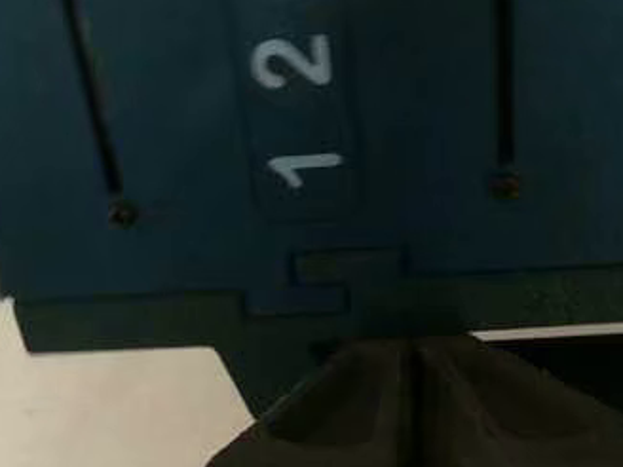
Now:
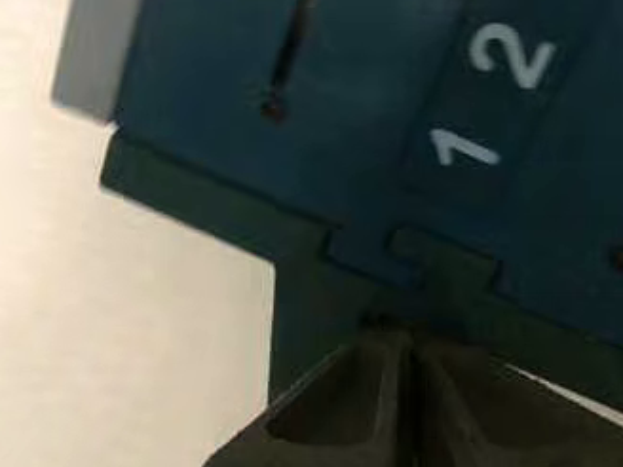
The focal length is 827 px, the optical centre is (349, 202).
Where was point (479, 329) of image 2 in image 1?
moved
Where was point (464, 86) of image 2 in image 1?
moved
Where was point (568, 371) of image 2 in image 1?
moved
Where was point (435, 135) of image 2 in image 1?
moved
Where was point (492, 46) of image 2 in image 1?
moved
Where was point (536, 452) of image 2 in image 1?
on the gripper
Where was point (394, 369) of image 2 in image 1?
on the gripper
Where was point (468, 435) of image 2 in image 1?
on the gripper
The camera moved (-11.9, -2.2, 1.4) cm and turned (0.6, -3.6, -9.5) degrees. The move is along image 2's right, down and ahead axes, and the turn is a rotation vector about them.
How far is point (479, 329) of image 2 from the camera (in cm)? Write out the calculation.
Match in image 1: it moved, so can't triangulate
Estimated depth ≈ 12.2 cm
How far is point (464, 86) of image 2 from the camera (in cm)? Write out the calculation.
Match in image 1: it moved, so can't triangulate
Estimated depth ≈ 10.9 cm
